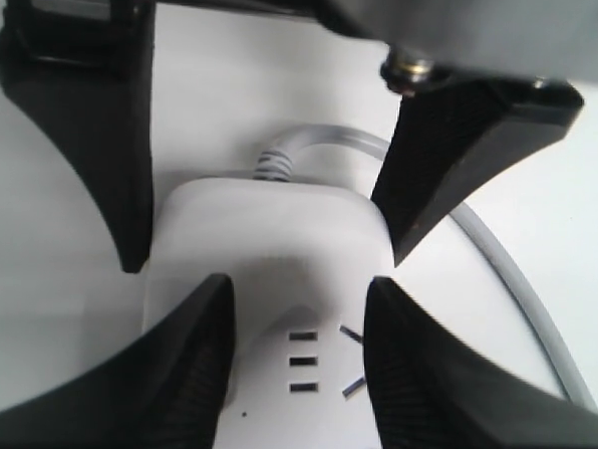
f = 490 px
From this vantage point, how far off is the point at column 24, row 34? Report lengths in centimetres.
Maybe 8.8 centimetres.
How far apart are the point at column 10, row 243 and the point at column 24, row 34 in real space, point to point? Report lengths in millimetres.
It comes to 78 millimetres.
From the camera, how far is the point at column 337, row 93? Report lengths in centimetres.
Maybe 19.4 centimetres.
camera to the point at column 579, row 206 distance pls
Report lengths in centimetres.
I'd say 20.8 centimetres.
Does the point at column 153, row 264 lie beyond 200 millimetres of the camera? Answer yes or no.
no
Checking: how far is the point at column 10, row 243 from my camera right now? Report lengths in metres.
The point at column 10, row 243 sits about 0.145 metres away.
